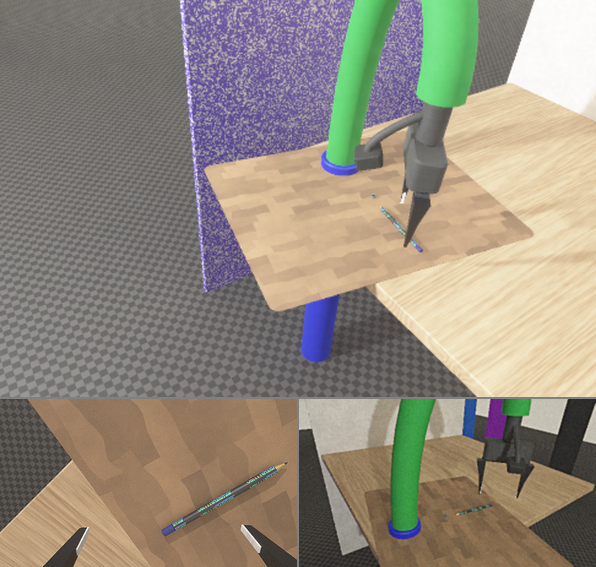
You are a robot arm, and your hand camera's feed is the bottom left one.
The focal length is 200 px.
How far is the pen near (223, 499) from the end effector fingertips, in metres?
It measures 0.089 metres.
